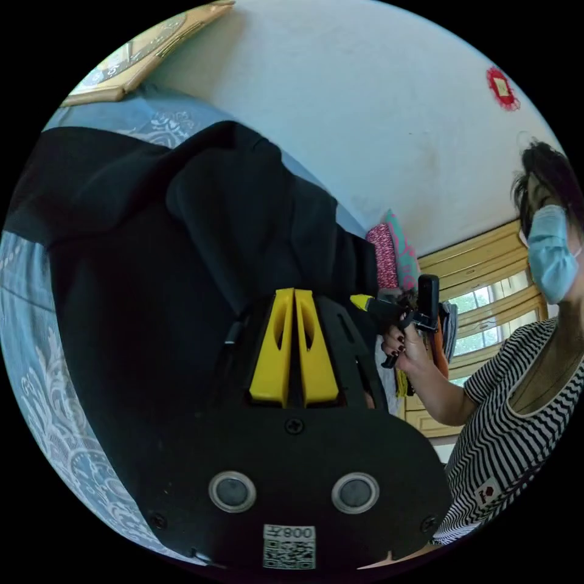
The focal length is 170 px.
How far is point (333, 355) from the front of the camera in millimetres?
77

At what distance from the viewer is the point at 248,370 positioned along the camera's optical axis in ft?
0.23

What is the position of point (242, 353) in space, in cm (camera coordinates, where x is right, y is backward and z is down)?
(-2.4, -7.7, 2.7)

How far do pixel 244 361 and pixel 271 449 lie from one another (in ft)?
0.13

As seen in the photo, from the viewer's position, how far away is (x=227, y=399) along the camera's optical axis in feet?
0.19

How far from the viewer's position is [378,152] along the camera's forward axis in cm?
44.5

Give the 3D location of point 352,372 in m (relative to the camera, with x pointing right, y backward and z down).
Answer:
(0.026, -0.069, 0.033)

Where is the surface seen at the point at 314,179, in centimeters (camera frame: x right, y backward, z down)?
(7.9, -57.7, -46.4)

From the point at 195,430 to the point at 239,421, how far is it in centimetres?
1.6

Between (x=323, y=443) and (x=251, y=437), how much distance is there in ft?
0.07

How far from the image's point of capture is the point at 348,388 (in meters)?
0.06

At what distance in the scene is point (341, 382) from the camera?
0.215 feet

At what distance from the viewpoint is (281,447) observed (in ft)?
0.13

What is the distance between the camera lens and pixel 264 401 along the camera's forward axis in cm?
6.2

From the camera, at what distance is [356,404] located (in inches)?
2.26

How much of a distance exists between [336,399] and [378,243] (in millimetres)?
810
